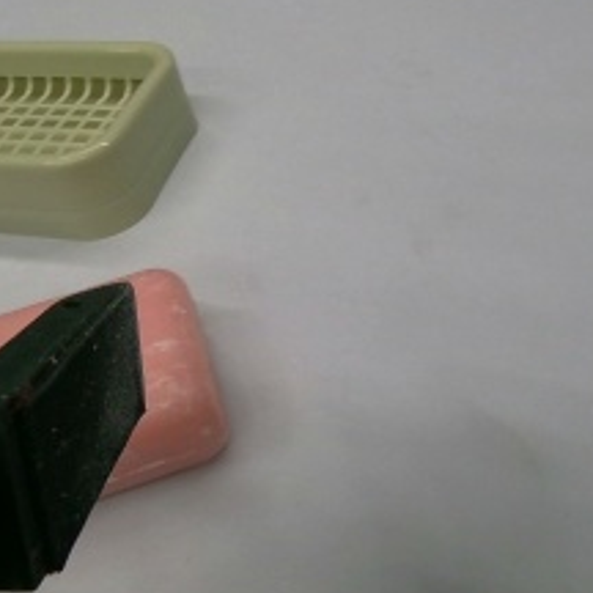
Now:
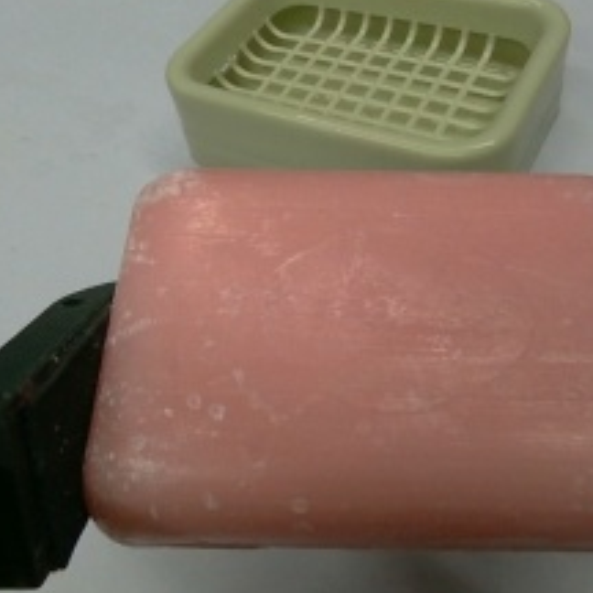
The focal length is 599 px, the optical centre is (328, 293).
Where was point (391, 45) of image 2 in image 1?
[51, 98]
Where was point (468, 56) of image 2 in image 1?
[112, 98]
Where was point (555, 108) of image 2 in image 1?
[188, 126]
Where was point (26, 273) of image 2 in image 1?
out of view
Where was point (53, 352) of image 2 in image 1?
on the gripper
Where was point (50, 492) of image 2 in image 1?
on the gripper
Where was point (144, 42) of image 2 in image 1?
out of view
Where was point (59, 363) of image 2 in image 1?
on the gripper
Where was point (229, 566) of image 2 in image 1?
out of view
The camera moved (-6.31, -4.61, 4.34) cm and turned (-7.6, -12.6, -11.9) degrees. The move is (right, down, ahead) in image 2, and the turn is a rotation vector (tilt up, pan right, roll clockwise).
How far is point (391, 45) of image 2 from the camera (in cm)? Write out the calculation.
Match in image 1: (51, 98)
Lens distortion: small
With the camera's turn undone = (51, 98) rotated by (7.6, 12.6, 11.9) degrees = (239, -18)
Shift in x = 239 − 391 = -152 px
Pixels from centre = 239 − 328 = -89 px
Depth = (focal length × move right − pixels from centre × move ahead) ÷ shift = (599 × (-6.31) − (-89) × 4.34) ÷ (-152) = (-3779.69 − (-386.26)) ÷ (-152) = -3393.43 ÷ (-152) = 22.3 cm
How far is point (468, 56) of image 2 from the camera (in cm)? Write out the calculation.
Match in image 1: (112, 98)
Lens distortion: small
With the camera's turn undone = (112, 98) rotated by (7.6, 12.6, 11.9) degrees = (296, -11)
Shift in x = 296 − 468 = -172 px
Pixels from centre = 296 − 328 = -32 px
Depth = (focal length × move right − pixels from centre × move ahead) ÷ shift = (599 × (-6.31) − (-32) × 4.34) ÷ (-172) = (-3779.69 − (-138.88)) ÷ (-172) = -3640.81 ÷ (-172) = 21.2 cm
